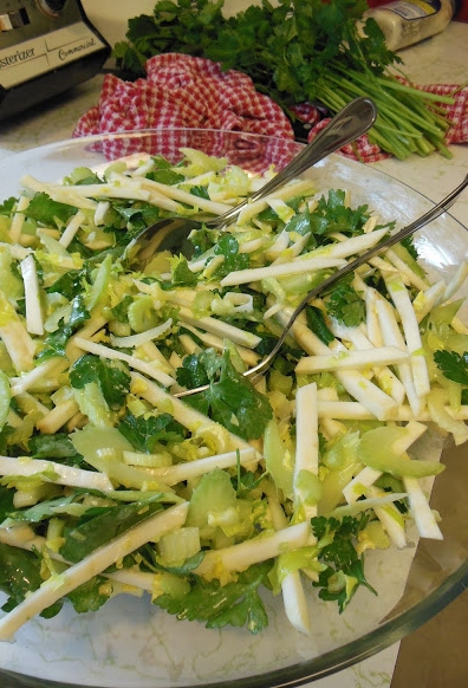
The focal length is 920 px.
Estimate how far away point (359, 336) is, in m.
0.47
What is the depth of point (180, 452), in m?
0.42
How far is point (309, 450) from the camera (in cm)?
41.8
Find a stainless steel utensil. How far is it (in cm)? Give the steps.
Pixel: (296, 167)
Edge pixels: (132, 261), (376, 110)
Apparent span = √((376 − 132)² + (261 − 110)²) = 287 px
Physical span ≈ 17.0 cm
Distance = focal length × physical span / apparent span = 920 × 17.0 / 287 = 54.5 cm
